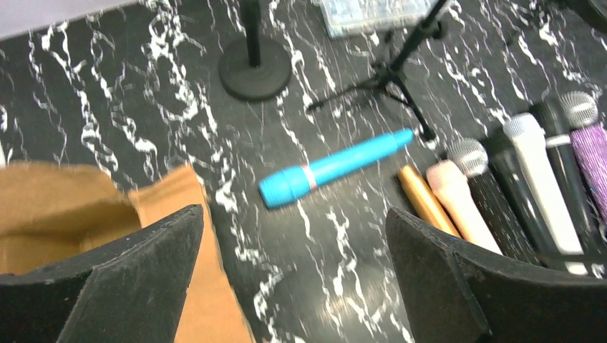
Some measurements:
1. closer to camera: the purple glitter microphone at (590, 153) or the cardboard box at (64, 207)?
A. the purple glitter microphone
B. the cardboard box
B.
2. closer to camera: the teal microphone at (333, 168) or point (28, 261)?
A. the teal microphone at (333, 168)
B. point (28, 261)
B.
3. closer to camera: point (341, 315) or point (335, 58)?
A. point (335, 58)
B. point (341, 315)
B.
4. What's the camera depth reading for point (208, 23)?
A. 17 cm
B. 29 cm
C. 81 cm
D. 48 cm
D.
